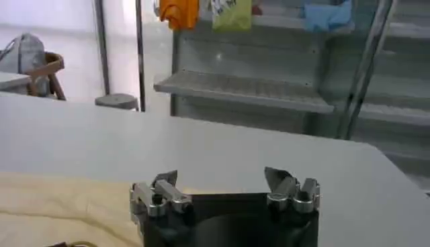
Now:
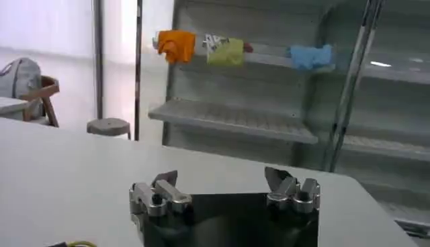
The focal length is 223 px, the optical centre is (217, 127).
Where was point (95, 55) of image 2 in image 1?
[97, 28]
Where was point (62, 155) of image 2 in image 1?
[63, 128]
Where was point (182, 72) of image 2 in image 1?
[187, 41]
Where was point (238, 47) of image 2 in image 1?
[246, 9]
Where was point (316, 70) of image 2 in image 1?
[333, 32]
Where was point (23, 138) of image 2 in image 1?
[24, 112]
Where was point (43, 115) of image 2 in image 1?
[51, 92]
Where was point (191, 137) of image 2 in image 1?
[199, 111]
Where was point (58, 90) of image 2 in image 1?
[62, 67]
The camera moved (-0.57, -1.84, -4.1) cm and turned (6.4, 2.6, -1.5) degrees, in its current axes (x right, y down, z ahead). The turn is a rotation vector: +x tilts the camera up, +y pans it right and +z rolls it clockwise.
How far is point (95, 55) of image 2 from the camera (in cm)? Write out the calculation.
In image 1: (97, 28)
Lens distortion: small
Corrected for the turn = (97, 28) rotated by (-6.4, -2.6, 1.5) degrees = (91, 51)
Parallax in x = 91 - 95 = -4 px, too small to triangulate
Estimated depth ~ 179.0 cm
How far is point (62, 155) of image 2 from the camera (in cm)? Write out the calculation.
In image 1: (63, 128)
Lens distortion: small
Corrected for the turn = (63, 128) rotated by (-6.4, -2.6, 1.5) degrees = (46, 149)
Parallax in x = 46 - 62 = -16 px
Pixels from centre = 46 - 217 = -171 px
Depth = (focal length * move right - pixels from centre * move ahead) / parallax = (223 * (-0.57) - (-171) * (-4.1)) / (-16) = (-127.11 - 701.1) / (-16) = -828.21 / (-16) = 51.8 cm
